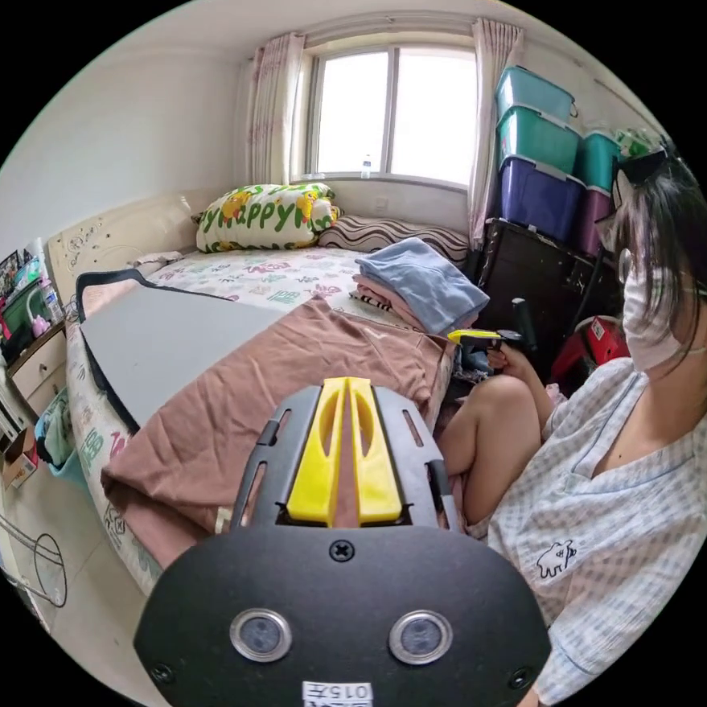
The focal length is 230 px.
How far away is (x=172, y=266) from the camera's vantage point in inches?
49.80

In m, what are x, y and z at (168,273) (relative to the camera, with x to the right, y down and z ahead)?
(-1.221, -0.567, 1.149)

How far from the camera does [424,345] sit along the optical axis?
1.699ft

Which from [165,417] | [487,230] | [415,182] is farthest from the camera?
[415,182]

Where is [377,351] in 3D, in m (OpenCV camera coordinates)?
(0.049, -0.004, 0.458)

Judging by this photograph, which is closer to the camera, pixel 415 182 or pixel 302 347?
pixel 302 347

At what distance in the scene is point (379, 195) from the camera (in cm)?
156.8

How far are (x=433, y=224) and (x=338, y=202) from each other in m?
0.80

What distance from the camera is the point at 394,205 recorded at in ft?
5.14

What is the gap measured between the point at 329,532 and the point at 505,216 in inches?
55.20

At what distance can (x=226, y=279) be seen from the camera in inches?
36.69

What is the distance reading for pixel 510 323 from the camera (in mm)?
1061

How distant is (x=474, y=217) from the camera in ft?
3.99

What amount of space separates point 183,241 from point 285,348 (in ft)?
6.89

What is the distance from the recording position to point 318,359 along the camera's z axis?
0.41m

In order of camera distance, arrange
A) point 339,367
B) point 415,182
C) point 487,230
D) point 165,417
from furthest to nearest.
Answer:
point 415,182, point 487,230, point 339,367, point 165,417

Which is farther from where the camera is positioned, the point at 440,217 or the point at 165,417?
the point at 440,217

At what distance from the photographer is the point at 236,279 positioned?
3.039ft

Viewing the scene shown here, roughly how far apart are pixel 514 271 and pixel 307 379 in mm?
1146

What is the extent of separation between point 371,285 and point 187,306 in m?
0.67

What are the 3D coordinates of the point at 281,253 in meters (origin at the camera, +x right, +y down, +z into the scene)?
(-0.458, -0.654, 1.351)

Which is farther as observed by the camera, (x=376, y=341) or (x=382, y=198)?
(x=382, y=198)

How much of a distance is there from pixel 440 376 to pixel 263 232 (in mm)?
1534
